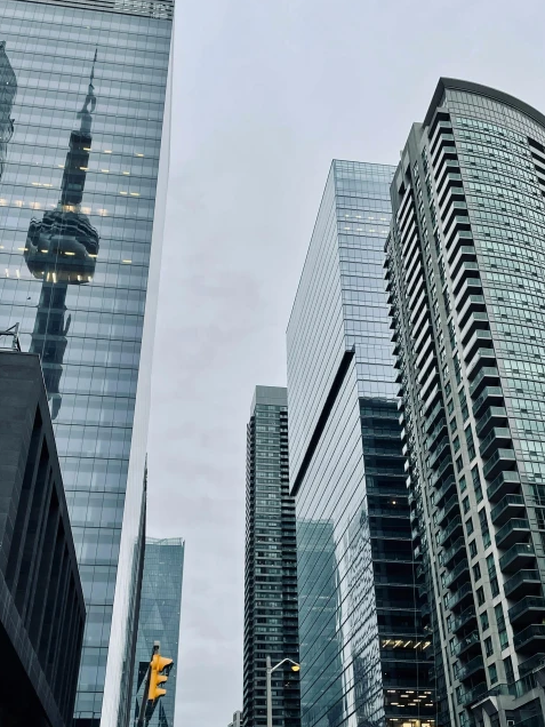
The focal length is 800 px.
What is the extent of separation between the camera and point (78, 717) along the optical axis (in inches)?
3118

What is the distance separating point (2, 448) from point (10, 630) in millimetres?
6161

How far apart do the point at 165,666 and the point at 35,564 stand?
1638 centimetres

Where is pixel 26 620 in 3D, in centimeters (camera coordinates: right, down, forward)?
(-959, 1003, 3100)

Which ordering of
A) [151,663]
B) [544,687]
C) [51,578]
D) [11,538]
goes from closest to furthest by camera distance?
[151,663]
[11,538]
[51,578]
[544,687]

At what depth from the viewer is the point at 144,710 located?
2200cm

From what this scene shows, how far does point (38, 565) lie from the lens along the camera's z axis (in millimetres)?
33102

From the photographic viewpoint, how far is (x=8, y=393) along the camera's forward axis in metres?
29.1

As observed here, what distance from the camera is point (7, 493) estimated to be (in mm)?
26591

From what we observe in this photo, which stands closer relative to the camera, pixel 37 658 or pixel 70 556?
pixel 37 658

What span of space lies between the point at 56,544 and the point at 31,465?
35.1 feet

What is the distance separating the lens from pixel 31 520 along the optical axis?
3267 centimetres

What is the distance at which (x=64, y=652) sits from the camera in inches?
1766

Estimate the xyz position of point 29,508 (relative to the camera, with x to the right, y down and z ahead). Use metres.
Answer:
(-9.29, 5.53, 30.43)

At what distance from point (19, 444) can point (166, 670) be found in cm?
1242

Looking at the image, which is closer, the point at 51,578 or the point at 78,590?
the point at 51,578

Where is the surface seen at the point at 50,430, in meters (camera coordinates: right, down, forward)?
(-9.48, 2.88, 34.16)

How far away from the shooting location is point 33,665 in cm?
3227

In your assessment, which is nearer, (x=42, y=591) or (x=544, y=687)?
(x=42, y=591)

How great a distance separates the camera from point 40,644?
3527 centimetres

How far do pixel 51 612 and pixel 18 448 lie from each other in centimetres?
1443

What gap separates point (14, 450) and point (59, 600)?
17.1m

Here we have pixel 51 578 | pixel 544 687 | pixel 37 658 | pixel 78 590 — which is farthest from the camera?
pixel 544 687
